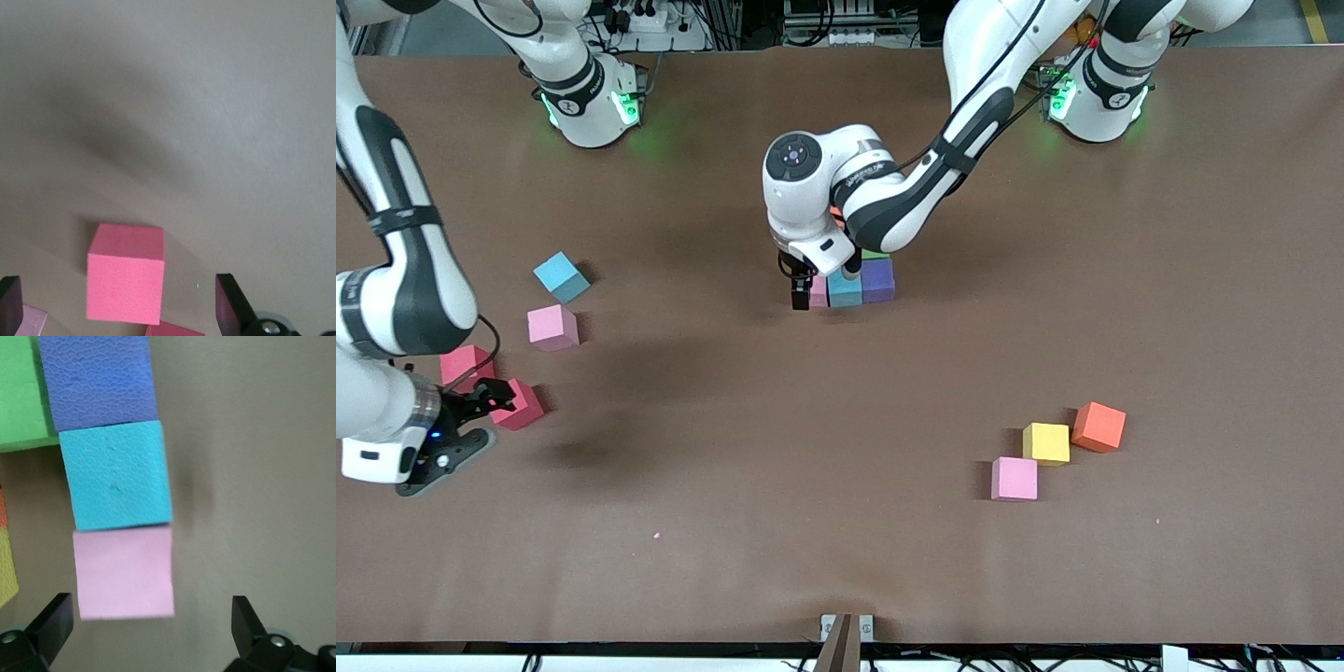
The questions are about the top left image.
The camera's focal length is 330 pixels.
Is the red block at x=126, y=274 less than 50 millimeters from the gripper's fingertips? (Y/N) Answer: N
